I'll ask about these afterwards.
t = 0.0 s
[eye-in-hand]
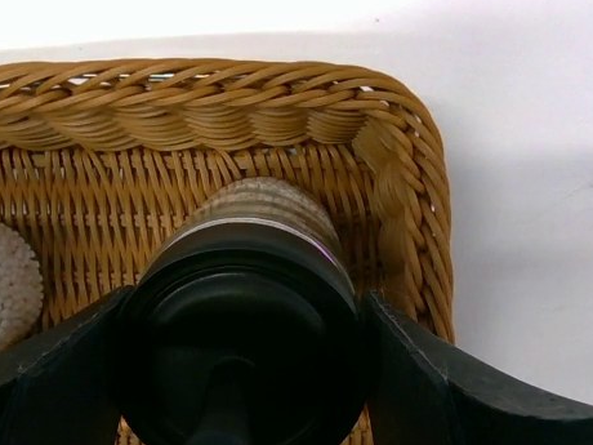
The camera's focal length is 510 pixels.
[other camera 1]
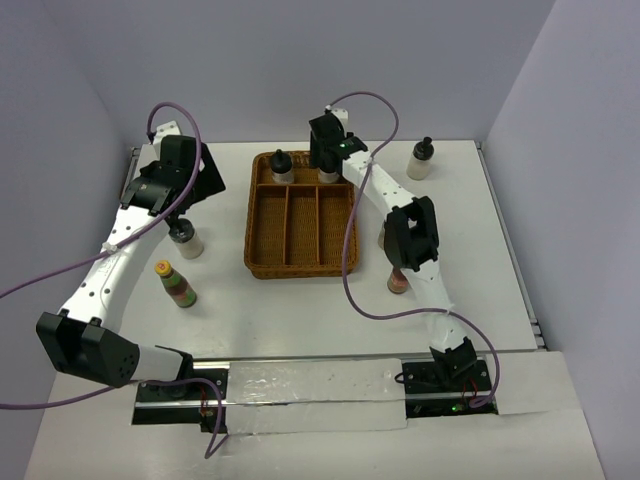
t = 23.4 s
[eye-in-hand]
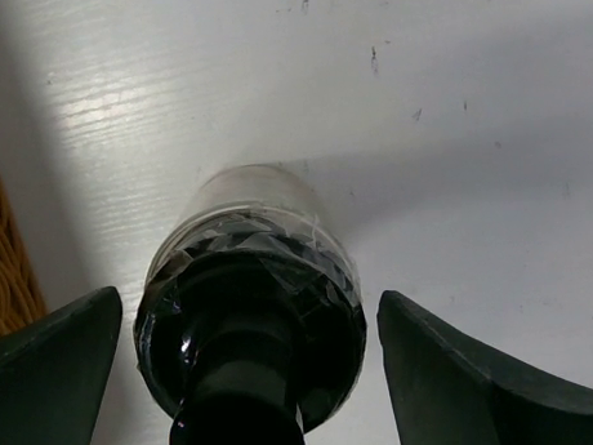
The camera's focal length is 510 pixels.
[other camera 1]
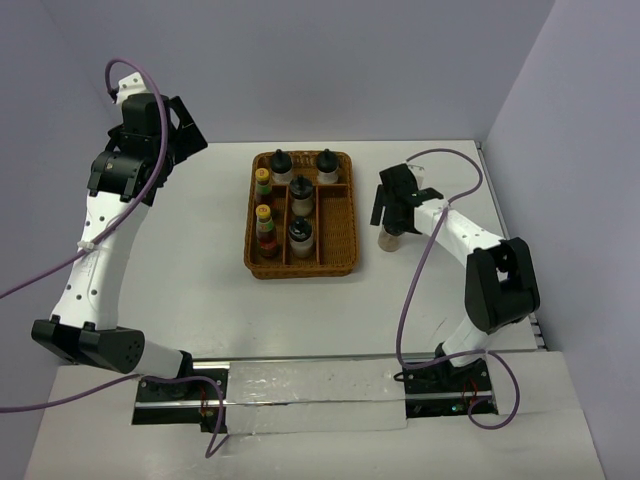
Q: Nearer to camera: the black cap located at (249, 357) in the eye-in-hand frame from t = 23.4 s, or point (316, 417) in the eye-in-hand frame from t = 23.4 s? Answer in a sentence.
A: The nearer one is the black cap located at (249, 357) in the eye-in-hand frame from t = 23.4 s.
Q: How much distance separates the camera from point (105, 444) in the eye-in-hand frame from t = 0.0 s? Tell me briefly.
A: 0.12 metres or so.
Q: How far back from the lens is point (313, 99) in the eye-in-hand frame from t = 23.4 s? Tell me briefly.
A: It's roughly 0.21 metres from the lens.
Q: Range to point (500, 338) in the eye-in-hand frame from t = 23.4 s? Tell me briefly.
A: I'd say 0.24 metres.
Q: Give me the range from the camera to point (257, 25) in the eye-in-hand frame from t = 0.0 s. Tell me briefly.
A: Close to 0.24 metres.
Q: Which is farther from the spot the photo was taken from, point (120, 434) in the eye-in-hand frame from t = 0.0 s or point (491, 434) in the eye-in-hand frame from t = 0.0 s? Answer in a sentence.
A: I'd go with point (120, 434) in the eye-in-hand frame from t = 0.0 s.
